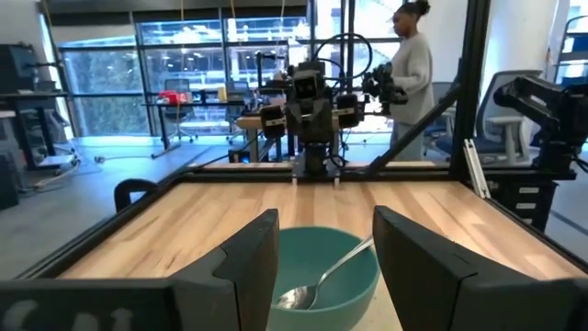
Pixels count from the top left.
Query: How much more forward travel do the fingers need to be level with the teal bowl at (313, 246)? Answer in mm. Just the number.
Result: 225
